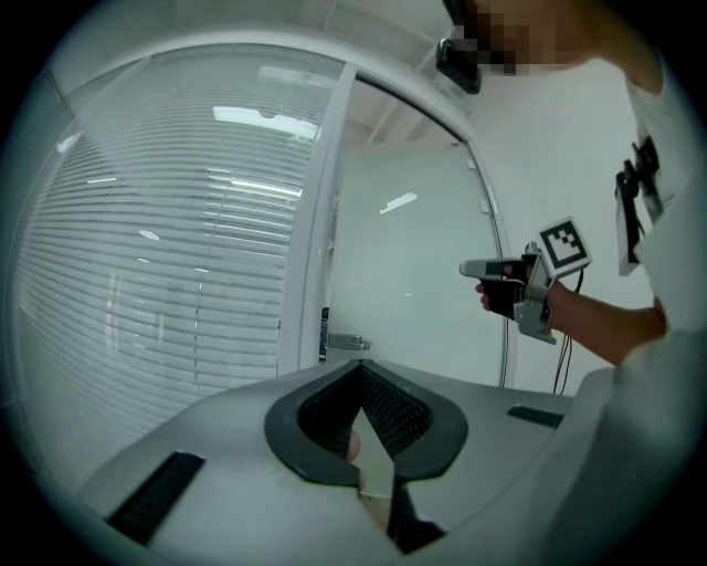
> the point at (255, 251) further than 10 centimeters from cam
yep
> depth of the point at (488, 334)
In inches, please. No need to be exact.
23 inches
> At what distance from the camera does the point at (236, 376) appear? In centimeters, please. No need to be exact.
26 centimeters
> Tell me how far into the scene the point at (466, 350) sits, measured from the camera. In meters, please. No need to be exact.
0.54 meters
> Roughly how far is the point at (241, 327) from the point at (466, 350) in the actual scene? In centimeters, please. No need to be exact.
72 centimeters
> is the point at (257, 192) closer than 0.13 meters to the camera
nope
